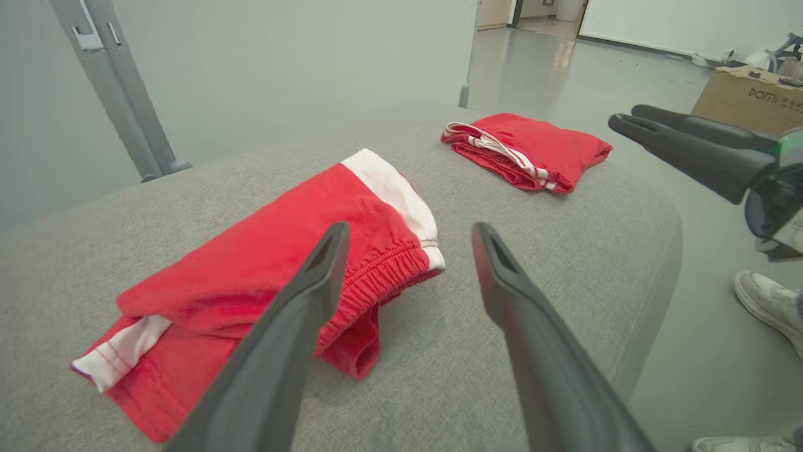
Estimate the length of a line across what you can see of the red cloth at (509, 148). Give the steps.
True size ≈ 18.5 cm
Edges: (445, 130), (583, 170)
Size in pixels = √((583 − 445)² + (170 − 130)²) = 144 px
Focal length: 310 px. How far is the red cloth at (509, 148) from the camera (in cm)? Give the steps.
Distance from the camera = focal length × true size ÷ size in pixels = 310 × 18.5 ÷ 144 = 39.8 cm
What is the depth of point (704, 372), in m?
0.535
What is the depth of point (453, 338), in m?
0.215
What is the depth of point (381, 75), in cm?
89.0
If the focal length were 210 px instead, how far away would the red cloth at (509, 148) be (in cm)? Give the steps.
Distance from the camera = focal length × true size ÷ size in pixels = 210 × 18.5 ÷ 144 = 27.0 cm
